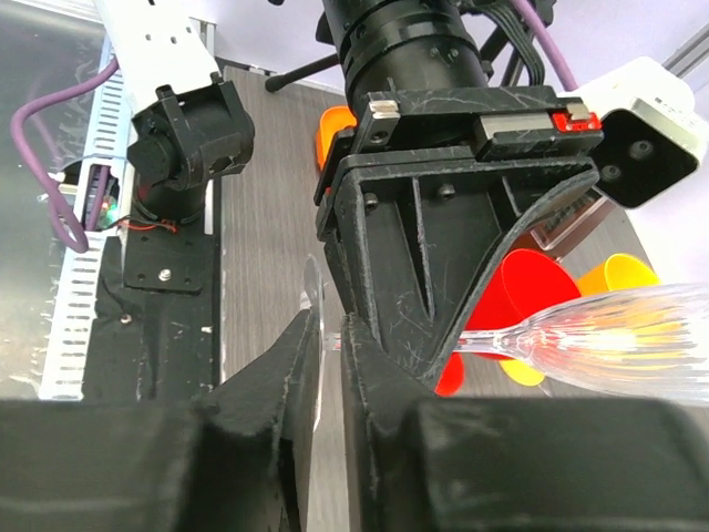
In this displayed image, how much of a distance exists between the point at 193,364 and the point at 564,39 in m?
0.706

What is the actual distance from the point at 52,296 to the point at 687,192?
90.2 centimetres

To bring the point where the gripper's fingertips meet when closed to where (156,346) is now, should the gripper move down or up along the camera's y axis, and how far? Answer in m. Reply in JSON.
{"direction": "down", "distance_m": 0.052}

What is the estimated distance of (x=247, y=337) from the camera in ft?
1.458

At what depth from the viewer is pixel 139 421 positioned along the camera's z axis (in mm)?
33

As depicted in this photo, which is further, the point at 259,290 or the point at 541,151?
the point at 259,290

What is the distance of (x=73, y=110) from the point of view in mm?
483

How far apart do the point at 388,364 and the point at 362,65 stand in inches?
5.52

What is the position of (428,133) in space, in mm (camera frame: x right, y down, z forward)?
(26, -47, 170)

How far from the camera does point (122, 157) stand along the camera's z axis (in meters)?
0.479

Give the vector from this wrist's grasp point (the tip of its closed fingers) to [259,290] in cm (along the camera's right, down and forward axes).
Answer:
(-8.6, 0.7, 32.6)

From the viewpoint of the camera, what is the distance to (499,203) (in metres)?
0.178

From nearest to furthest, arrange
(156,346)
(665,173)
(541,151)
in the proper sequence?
(541,151) → (665,173) → (156,346)

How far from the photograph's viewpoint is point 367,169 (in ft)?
0.517

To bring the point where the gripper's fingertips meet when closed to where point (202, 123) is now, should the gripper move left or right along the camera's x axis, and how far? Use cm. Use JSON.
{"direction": "left", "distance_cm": 10.8}

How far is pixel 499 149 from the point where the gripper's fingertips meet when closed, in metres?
0.086

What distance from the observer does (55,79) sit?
1.620ft

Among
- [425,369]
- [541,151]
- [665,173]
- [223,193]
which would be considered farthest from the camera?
[223,193]

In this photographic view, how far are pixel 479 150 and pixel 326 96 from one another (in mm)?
545

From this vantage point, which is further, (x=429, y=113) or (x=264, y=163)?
(x=264, y=163)

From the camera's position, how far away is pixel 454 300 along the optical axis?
0.542 feet

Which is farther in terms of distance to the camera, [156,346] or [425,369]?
[156,346]

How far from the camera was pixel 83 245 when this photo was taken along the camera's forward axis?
1.353ft

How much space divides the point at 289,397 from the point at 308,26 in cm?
68.9

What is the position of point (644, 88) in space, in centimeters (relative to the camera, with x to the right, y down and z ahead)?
(12.2, -7.5, 20.5)

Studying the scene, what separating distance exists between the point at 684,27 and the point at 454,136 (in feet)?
2.650

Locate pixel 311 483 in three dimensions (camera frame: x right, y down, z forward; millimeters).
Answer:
(-36, 184, 403)
